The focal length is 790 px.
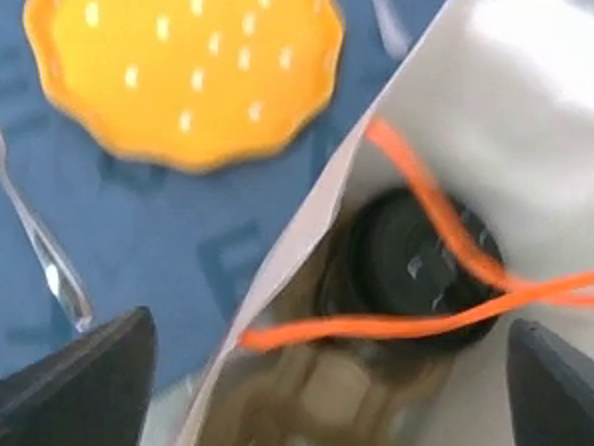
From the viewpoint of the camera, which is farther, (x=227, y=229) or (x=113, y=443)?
(x=227, y=229)

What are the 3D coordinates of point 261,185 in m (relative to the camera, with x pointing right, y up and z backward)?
(-0.022, 0.024, -0.503)

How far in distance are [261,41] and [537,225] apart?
24.1 cm

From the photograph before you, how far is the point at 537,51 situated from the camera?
273mm

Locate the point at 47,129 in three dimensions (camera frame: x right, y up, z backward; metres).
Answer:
(-0.151, 0.057, -0.489)

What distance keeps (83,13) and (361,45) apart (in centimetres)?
18.4

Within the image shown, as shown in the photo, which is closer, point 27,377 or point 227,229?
point 27,377

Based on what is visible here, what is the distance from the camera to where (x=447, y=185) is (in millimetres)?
392

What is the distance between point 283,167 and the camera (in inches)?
20.05

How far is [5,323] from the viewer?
44.6 cm

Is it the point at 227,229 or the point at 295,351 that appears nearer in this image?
the point at 295,351

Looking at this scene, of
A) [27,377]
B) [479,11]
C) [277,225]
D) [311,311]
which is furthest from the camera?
[277,225]

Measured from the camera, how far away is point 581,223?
0.343m

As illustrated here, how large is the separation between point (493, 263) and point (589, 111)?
119mm

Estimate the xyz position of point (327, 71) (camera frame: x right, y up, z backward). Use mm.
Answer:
(20, 100, -518)

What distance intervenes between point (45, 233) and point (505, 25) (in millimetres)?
304

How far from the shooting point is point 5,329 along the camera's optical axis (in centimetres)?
44.5

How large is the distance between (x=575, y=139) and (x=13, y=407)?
26.0 cm

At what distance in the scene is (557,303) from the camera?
34.2 cm

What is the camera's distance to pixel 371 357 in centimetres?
42.4

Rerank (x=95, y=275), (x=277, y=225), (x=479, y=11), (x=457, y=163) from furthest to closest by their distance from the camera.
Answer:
(x=277, y=225)
(x=95, y=275)
(x=457, y=163)
(x=479, y=11)

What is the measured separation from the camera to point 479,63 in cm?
29.1

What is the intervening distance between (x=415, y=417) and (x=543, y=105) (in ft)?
0.704
